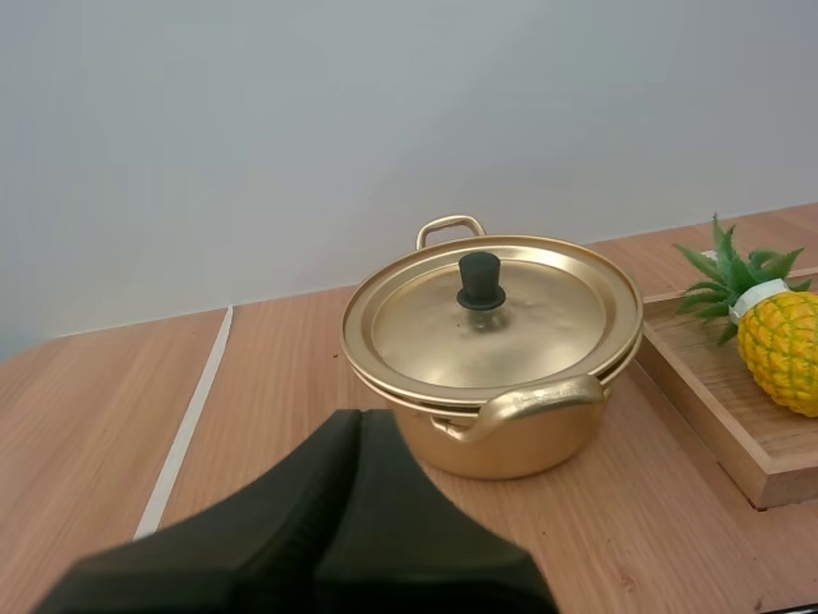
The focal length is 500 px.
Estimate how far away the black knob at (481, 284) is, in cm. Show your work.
True size ≈ 3.2 cm
Edge pixels: (481, 252), (481, 310)
Apparent size = 310 - 252 = 58 px
Depth = focal length × true size / apparent size = 500 × 3.2 / 58 = 27.6 cm
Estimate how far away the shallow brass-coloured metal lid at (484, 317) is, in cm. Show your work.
True size ≈ 16.8 cm
Edge pixels: (346, 353), (630, 280)
Apparent size = √((630 - 346)² + (353 - 280)²) = 293 px
Depth = focal length × true size / apparent size = 500 × 16.8 / 293 = 28.7 cm
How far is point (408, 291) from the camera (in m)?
0.324
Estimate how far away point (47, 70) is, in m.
0.379
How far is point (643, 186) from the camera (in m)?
0.485
